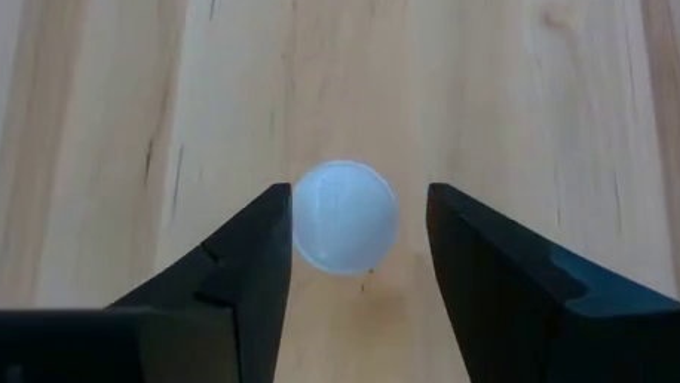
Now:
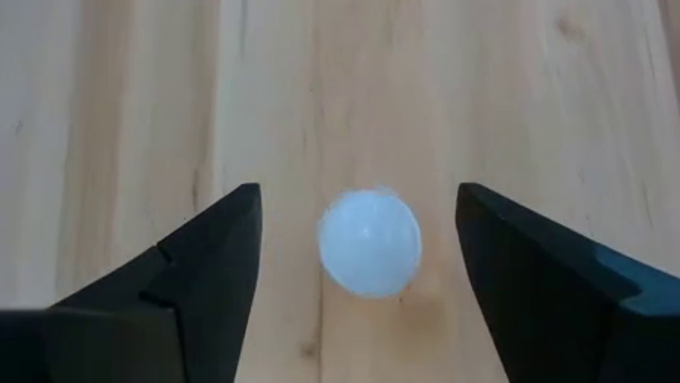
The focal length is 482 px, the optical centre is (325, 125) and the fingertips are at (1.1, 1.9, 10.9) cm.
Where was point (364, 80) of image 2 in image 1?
[342, 57]
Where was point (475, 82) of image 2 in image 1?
[456, 69]
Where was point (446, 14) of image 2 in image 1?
out of view
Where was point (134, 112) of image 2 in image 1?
[86, 72]
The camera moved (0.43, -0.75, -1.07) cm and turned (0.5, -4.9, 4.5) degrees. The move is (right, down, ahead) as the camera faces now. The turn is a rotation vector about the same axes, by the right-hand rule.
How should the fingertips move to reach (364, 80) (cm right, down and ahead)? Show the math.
Match in image 1: (342, 57)
Lens distortion: small
Corrected for the turn = (342, 57) rotated by (-0.5, 4.9, -4.5) degrees = (378, 58)
Shift in y = 58 - 80 = -22 px
Pixels from centre = 58 - 125 = -67 px
Depth = (focal length * move down - pixels from centre * move ahead) / shift = (482 * (-0.75) - (-67) * (-1.07)) / (-22) = (-361.5 - 71.69) / (-22) = -433.19 / (-22) = 19.7 cm
Right of the camera = (x - centre x) * depth / focal length = (364 - 325) * 19.7 / 482 = 1.6 cm
Down from the camera = (y - centre y) * depth / focal length = (80 - 125) * 19.7 / 482 = -1.8 cm
Offset = (right, down, depth) - fingertips = (1.6, -1.8, 19.7) - (1.1, 1.9, 10.9) = (0.5, -3.7, 8.8) cm
Would the fingertips close on that exact spot? no
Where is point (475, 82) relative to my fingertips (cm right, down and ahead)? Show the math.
Match in image 1: (456, 69)
Lens distortion: small
Corrected for the turn = (456, 69) rotated by (-0.5, 4.9, -4.5) degrees = (496, 60)
Shift in y = 60 - 82 = -22 px
Pixels from centre = 60 - 125 = -65 px
Depth = (focal length * move down - pixels from centre * move ahead) / shift = (482 * (-0.75) - (-65) * (-1.07)) / (-22) = (-361.5 - 69.55) / (-22) = -431.05 / (-22) = 19.6 cm
Right of the camera = (x - centre x) * depth / focal length = (475 - 325) * 19.6 / 482 = 6.1 cm
Down from the camera = (y - centre y) * depth / focal length = (82 - 125) * 19.6 / 482 = -1.7 cm
Offset = (right, down, depth) - fingertips = (6.1, -1.7, 19.6) - (1.1, 1.9, 10.9) = (5.0, -3.6, 8.7) cm
Would the fingertips close on that exact spot? no
